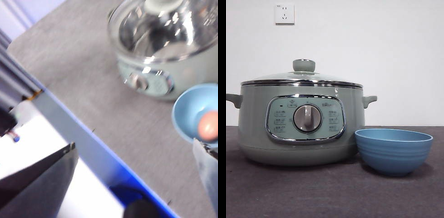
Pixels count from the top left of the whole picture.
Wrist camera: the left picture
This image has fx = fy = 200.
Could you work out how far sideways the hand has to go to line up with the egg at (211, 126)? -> 12.9 cm to the right
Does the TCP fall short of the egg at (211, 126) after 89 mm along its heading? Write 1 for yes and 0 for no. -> 1
